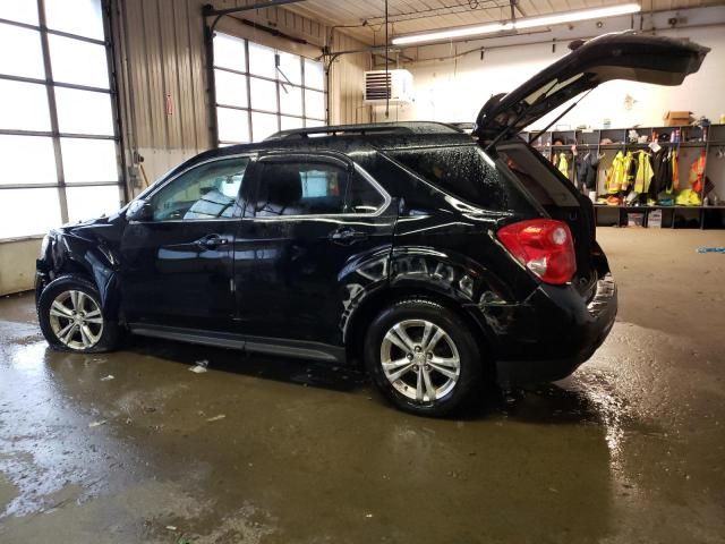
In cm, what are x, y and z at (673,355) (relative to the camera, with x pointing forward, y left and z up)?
(378, -220, -59)

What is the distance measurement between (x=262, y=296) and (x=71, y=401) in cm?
128

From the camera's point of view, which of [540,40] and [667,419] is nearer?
[667,419]

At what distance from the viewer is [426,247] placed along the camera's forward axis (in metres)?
2.66

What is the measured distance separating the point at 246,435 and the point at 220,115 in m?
7.41

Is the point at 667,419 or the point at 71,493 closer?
the point at 71,493

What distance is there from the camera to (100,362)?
3770 mm

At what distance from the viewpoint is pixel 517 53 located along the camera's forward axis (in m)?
12.6

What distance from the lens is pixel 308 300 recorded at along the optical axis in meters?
2.99

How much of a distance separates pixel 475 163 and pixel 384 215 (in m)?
0.52

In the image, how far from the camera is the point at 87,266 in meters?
3.73

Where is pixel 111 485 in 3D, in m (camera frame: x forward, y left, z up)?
(2.30, 1.08, -0.92)

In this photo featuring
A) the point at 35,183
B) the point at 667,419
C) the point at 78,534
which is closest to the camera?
the point at 78,534

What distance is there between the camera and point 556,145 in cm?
1216

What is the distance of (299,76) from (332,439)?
9642mm

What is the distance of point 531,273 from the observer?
2.50 meters

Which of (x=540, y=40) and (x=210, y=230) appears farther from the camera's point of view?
(x=540, y=40)

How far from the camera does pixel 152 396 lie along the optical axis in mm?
3201

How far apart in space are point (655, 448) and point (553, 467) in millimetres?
557

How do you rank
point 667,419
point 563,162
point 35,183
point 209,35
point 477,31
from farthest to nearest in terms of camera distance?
1. point 563,162
2. point 477,31
3. point 209,35
4. point 35,183
5. point 667,419

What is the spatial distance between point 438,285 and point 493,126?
0.87m

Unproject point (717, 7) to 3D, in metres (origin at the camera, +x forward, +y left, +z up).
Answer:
(10.62, -7.07, 5.27)

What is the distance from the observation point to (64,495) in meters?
2.23
